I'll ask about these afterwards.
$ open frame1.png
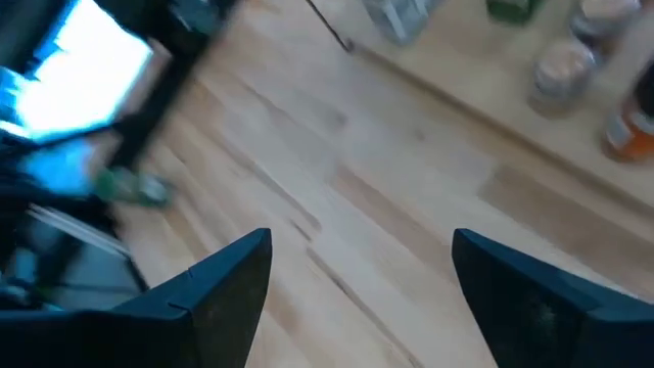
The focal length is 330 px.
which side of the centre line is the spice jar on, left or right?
right
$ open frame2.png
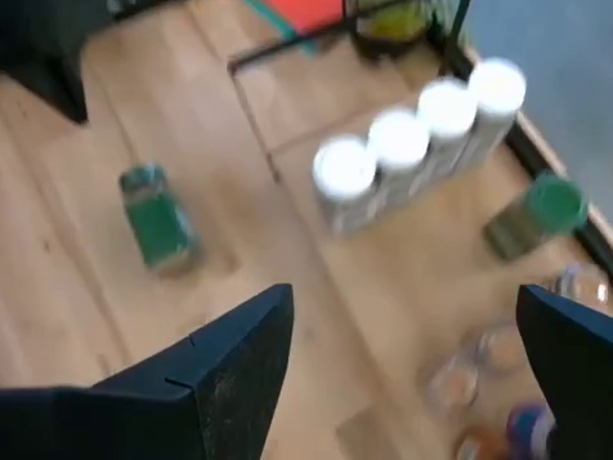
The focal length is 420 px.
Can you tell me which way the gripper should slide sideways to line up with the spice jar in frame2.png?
left
